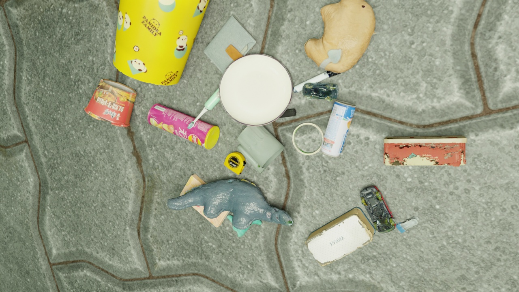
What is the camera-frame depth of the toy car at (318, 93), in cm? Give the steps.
Edges: (302, 89), (338, 93)
Real size across the view ≈ 8.9 cm
Apparent size = √((338 - 302)² + (93 - 89)²) = 36 px
Focal length ≈ 370 px
Depth = focal length × real size / apparent size = 370 × 8.9 / 36 = 91.5 cm
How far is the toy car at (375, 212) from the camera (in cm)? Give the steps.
Edges: (366, 187), (388, 231)
Real size across the view ≈ 12.3 cm
Apparent size = √((388 - 366)² + (231 - 187)²) = 49 px
Depth = focal length × real size / apparent size = 370 × 12.3 / 49 = 92.9 cm
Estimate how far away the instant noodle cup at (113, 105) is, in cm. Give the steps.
Edges: (84, 109), (129, 124)
Real size across the view ≈ 14.6 cm
Apparent size = √((129 - 84)² + (124 - 109)²) = 47 px
Depth = focal length × real size / apparent size = 370 × 14.6 / 47 = 114.9 cm
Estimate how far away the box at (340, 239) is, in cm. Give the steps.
Edges: (311, 254), (369, 221)
Real size across the view ≈ 17.1 cm
Apparent size = √((369 - 311)² + (254 - 221)²) = 67 px
Depth = focal length × real size / apparent size = 370 × 17.1 / 67 = 94.4 cm
